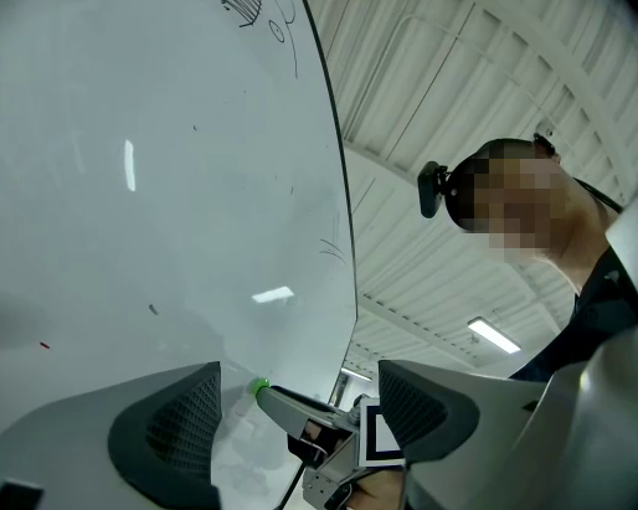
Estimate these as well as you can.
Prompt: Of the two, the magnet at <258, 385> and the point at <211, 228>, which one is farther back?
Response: I think the magnet at <258, 385>.

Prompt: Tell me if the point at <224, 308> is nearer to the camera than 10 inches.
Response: yes

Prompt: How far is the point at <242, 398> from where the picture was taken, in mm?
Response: I'd say 181 millimeters.

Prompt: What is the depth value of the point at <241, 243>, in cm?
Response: It's roughly 17.5 centimeters from the lens.

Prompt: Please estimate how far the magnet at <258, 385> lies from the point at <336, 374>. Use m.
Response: Approximately 0.600 meters.

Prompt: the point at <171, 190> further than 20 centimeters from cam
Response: no

